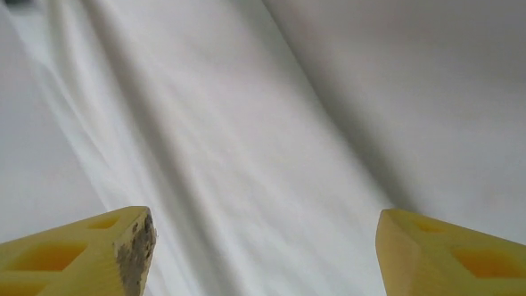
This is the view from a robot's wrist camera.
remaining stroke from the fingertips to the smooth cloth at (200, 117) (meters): 0.099
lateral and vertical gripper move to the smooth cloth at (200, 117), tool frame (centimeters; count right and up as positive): [-3.5, -2.3]
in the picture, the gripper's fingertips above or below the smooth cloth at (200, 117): below
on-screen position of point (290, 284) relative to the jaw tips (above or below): below
